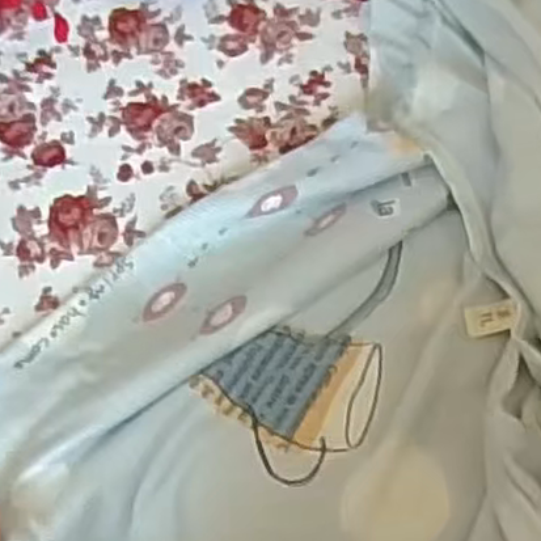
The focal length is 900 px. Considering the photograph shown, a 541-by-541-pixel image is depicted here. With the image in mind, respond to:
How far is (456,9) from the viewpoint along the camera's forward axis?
562 millimetres

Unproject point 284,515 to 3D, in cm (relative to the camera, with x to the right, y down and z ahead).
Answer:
(0.7, 11.9, 43.6)

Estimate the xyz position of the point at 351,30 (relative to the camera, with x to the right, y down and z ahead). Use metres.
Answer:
(0.053, -0.155, 0.583)

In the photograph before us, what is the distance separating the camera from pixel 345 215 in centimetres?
50.0

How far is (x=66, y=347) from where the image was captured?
1.559ft

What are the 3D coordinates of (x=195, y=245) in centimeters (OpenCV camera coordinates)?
(-4.2, -1.4, 50.8)

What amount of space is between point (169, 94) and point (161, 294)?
0.141m

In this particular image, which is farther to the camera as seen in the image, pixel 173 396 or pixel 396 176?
pixel 396 176

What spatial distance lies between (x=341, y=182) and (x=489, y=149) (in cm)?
8.5

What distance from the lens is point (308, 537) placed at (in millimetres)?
432

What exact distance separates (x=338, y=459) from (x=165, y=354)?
0.103 metres

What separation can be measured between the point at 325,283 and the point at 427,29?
0.625 ft

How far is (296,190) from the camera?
0.504 metres

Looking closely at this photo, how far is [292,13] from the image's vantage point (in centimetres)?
59.2

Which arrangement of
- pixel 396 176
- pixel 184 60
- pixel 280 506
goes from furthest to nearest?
pixel 184 60 → pixel 396 176 → pixel 280 506

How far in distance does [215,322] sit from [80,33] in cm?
23.8

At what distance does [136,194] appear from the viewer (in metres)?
0.530

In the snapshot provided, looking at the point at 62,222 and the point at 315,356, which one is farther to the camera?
the point at 62,222

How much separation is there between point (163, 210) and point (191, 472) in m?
0.158

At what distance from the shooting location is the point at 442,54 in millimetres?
547

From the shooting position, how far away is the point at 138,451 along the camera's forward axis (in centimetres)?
44.5

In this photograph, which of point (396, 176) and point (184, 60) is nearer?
point (396, 176)

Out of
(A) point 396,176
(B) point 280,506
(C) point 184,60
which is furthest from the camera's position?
(C) point 184,60
